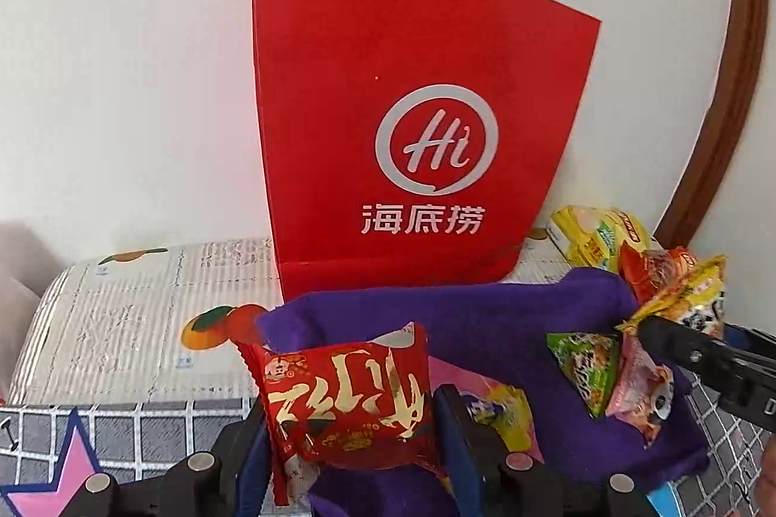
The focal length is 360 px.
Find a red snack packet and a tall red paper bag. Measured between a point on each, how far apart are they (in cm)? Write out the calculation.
Red snack packet: at (348, 409), depth ≈ 9.4 cm
Tall red paper bag: at (413, 126), depth ≈ 20.4 cm
Difference across the image ≈ 14.1 cm
Depth difference = 20.4 − 9.4 = 11.0 cm
Distance = √(difference across the image² + depth difference²) = √(14.1² + 11.0²) = 17.9 cm
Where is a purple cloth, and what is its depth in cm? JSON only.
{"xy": [483, 327], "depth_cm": 29.5}
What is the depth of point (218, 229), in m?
0.36
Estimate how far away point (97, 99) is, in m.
0.23
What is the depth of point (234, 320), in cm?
30.2
